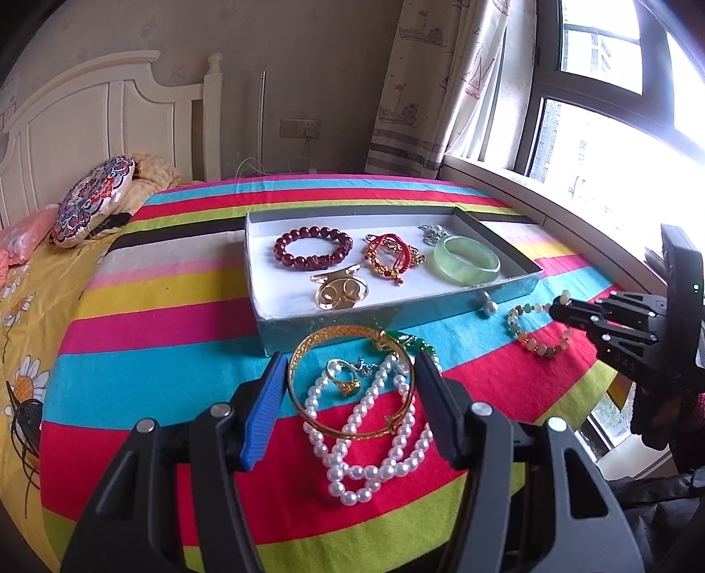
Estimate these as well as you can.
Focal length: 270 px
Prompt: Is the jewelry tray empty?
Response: No, it has several pieces of jewelry in it.

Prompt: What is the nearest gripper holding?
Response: It is holding a gold-colored bangle between its jaws.

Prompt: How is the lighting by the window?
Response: Very bright, overexposed daylight

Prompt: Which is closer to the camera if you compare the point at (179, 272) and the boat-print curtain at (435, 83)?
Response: The point at (179, 272)

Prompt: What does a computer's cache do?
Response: It keeps frequently used data close at hand so it can be accessed faster.

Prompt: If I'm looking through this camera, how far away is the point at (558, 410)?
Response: About 5.8 inches

